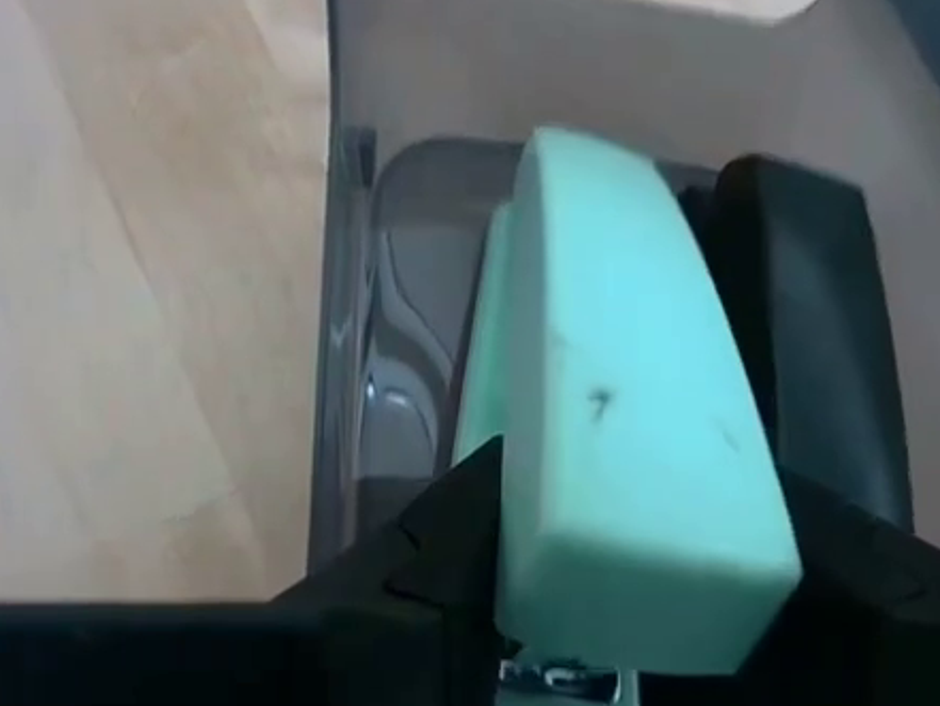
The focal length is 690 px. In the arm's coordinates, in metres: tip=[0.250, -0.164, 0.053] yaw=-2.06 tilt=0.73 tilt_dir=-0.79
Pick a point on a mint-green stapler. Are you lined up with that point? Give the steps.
Mint-green stapler: pixel (631, 359)
Spot straight below the gripper: (605, 459)
Offset right in the picture: about -0.008 m, after correcting for the viewing angle (in raw pixels, the point is right of the landing spot)
Offset up in the picture: about 0.007 m
Picture right, in the arm's axes = (cos(yaw), sin(yaw)) = (cos(-2.06), sin(-2.06)) = (-0.470, -0.883)
Picture up, in the arm's axes = (-sin(yaw), cos(yaw)) = (0.883, -0.470)
Move = offset right * picture right + offset up * picture up = -0.008 * (-0.470, -0.883) + 0.007 * (0.883, -0.470) = (0.010, 0.004) m
Goal = tip + move = (0.250, -0.164) + (0.010, 0.004) = (0.260, -0.160) m
Distance to move = sqrt(0.010^2 + 0.004^2) = 0.011 m
Lined up (within 0.02 m)? 0.011 < 0.02, so yes
